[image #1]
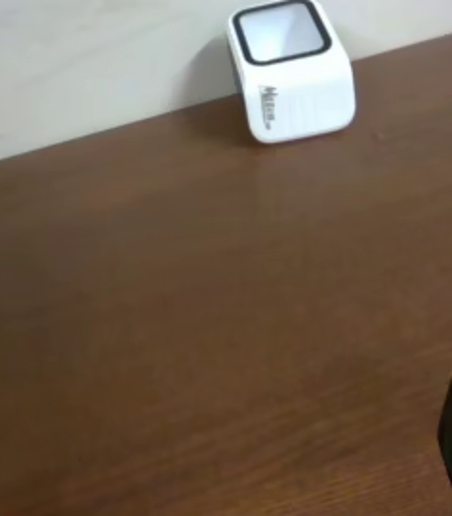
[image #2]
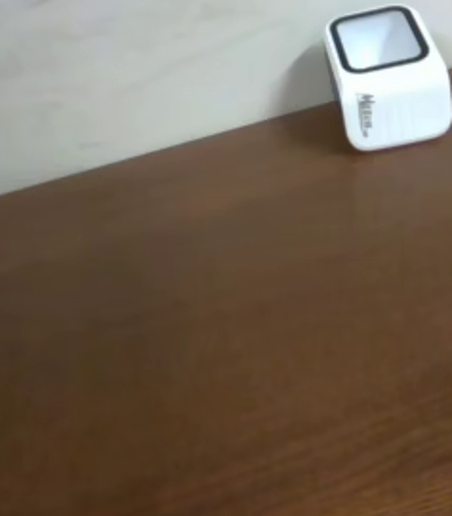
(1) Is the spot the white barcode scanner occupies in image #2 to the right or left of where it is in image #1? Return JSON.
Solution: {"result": "right"}
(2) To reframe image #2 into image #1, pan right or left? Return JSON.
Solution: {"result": "right"}
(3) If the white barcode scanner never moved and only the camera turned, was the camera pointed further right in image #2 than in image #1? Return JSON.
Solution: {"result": "no"}
